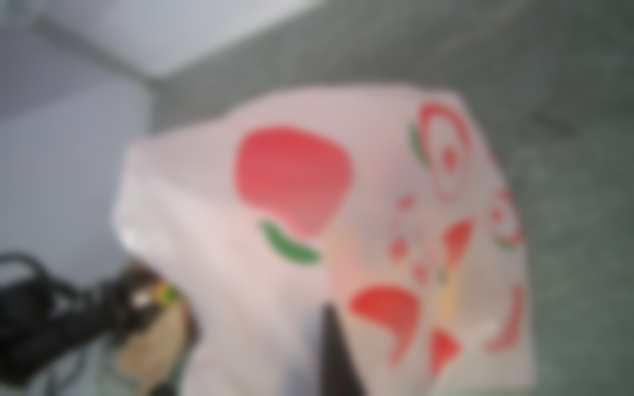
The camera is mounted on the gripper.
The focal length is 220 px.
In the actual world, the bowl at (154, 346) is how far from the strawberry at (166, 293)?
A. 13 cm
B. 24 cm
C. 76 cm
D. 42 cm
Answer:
A
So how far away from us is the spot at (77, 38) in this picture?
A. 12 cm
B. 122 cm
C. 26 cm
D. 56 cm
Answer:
D
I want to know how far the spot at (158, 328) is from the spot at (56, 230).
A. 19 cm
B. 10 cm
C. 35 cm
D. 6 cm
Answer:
C
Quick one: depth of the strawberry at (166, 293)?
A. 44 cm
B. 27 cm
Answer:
A
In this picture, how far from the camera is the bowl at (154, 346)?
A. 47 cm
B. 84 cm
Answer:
A
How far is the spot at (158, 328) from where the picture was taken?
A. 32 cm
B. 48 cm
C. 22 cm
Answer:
B
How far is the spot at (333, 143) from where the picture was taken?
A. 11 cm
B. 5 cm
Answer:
A
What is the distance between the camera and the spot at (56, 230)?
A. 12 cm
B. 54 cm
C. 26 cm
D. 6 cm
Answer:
B
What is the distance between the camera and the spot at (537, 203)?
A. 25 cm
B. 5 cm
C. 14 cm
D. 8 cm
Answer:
A
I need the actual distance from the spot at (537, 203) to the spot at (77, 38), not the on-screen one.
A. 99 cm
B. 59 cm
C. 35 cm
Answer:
A
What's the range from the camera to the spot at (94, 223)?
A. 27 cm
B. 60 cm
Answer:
B
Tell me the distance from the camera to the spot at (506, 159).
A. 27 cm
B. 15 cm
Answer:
A
